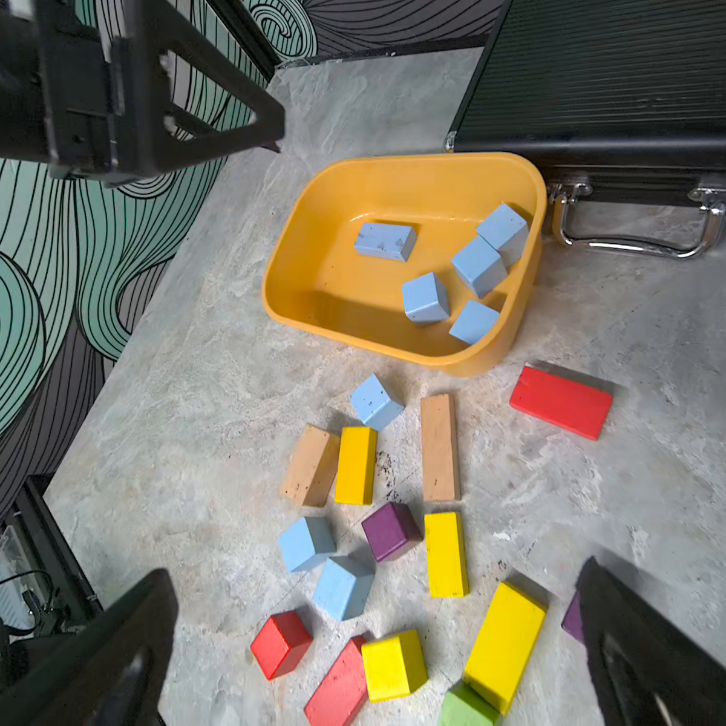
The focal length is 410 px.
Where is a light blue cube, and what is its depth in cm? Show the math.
Pixel: (346, 578)
Endpoints: (319, 579), (366, 597)
Size in pixels = √((366 - 319)² + (597 - 579)²) = 50 px
Real size ≈ 3.7 cm
Distance = focal length × real size / size in pixels = 410 × 3.7 / 50 = 30.3 cm
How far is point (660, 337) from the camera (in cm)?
27.6
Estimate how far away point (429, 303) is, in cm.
33.3
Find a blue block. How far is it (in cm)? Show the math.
Pixel: (306, 540)
Endpoints: (281, 550), (331, 536)
Size in pixels = √((331 - 281)² + (550 - 536)²) = 52 px
Real size ≈ 4.1 cm
Distance = focal length × real size / size in pixels = 410 × 4.1 / 52 = 32.3 cm
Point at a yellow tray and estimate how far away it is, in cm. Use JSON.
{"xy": [330, 291], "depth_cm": 43.7}
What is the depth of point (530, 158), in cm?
30.6
